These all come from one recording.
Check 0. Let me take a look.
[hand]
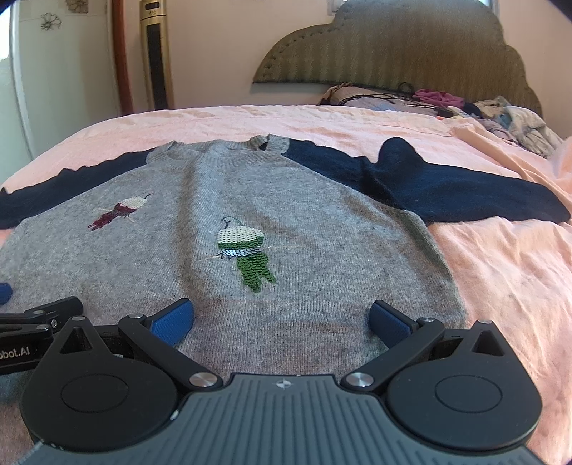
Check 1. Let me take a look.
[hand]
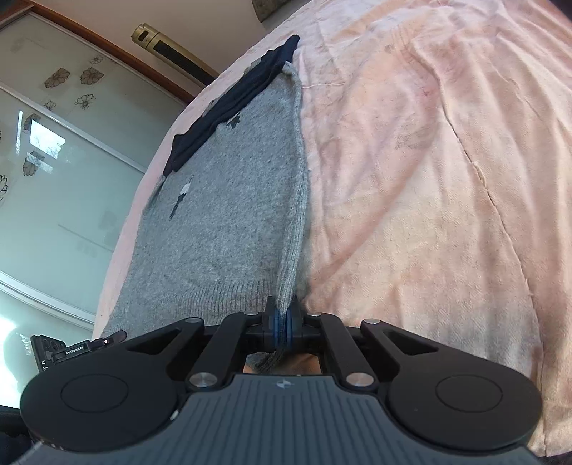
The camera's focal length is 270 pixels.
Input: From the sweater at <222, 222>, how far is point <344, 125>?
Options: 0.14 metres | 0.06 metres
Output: 0.14 metres
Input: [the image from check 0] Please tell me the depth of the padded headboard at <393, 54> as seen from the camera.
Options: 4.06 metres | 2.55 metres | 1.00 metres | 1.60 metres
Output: 1.00 metres
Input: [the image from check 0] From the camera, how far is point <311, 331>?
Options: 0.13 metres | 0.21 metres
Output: 0.13 metres
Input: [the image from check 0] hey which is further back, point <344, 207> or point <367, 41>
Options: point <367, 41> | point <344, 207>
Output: point <367, 41>
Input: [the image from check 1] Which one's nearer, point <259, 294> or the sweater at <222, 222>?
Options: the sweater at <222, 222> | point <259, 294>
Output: point <259, 294>
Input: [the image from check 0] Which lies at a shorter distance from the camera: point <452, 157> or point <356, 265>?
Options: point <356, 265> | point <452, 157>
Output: point <356, 265>
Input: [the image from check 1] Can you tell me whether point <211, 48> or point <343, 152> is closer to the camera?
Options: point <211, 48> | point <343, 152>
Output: point <343, 152>
